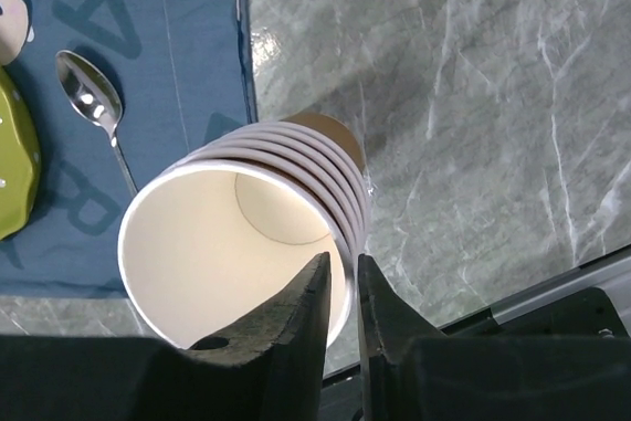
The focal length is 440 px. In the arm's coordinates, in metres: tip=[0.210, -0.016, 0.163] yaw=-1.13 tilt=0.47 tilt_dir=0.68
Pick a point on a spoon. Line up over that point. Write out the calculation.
Spoon: pixel (92, 95)
Going straight down, the gripper lands at: (351, 235)
Error right in the image ≈ -0.186 m
Error up in the image ≈ 0.034 m
Image right, in the arm's axes = (cos(yaw), sin(yaw)) = (cos(-1.13), sin(-1.13)) = (0.427, -0.904)
Image up, in the arm's axes = (-sin(yaw), cos(yaw)) = (0.904, 0.427)
Move = error right * image right + error up * image up = -0.186 * (0.427, -0.904) + 0.034 * (0.904, 0.427) = (-0.049, 0.183) m
Goal = tip + move = (0.210, -0.016) + (-0.049, 0.183) = (0.161, 0.167) m
Distance to move = sqrt((-0.049)^2 + 0.183^2) = 0.189 m
Already lined up (within 0.02 m)? 0.189 >= 0.02, so no
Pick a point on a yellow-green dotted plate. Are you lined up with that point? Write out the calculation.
Yellow-green dotted plate: pixel (16, 139)
Going straight down, the gripper lands at: (351, 235)
Error right in the image ≈ -0.251 m
Error up in the image ≈ 0.003 m
Image right, in the arm's axes = (cos(yaw), sin(yaw)) = (cos(-1.13), sin(-1.13)) = (0.427, -0.904)
Image up, in the arm's axes = (-sin(yaw), cos(yaw)) = (0.904, 0.427)
Move = error right * image right + error up * image up = -0.251 * (0.427, -0.904) + 0.003 * (0.904, 0.427) = (-0.104, 0.228) m
Goal = tip + move = (0.210, -0.016) + (-0.104, 0.228) = (0.106, 0.212) m
Distance to move = sqrt((-0.104)^2 + 0.228^2) = 0.251 m
Lined up (within 0.02 m)? 0.251 >= 0.02, so no
